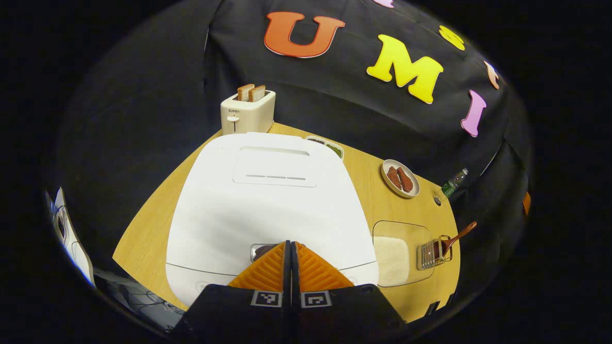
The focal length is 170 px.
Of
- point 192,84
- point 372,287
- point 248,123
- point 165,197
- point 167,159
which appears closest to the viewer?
point 372,287

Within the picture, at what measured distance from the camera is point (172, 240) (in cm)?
10.6

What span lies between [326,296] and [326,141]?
55.6cm

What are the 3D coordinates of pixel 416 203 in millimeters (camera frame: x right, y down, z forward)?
(395, 121, 478)

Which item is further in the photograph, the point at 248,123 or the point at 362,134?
the point at 362,134

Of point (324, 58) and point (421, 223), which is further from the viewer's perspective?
point (324, 58)

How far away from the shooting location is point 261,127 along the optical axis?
0.466m

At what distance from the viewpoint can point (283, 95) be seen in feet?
1.974

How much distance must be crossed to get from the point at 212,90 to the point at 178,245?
0.757 metres

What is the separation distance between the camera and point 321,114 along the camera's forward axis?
2.105 ft

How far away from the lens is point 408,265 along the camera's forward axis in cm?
28.8

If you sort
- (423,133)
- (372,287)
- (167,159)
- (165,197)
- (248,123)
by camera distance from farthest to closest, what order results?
(423,133), (167,159), (248,123), (165,197), (372,287)

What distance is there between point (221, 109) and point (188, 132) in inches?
14.56

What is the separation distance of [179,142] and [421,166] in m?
1.177

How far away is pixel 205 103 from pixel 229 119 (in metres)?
0.376

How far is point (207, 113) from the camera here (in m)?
0.632

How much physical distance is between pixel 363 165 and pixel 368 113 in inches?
10.41

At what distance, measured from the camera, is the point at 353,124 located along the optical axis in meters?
0.652

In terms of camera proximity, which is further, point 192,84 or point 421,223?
point 192,84

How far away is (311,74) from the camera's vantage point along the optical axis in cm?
53.5

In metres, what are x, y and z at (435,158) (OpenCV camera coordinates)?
(0.646, -0.083, 0.630)

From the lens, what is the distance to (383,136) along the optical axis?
26.26 inches

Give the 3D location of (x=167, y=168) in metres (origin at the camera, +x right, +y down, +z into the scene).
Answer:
(-0.637, -0.025, 0.560)
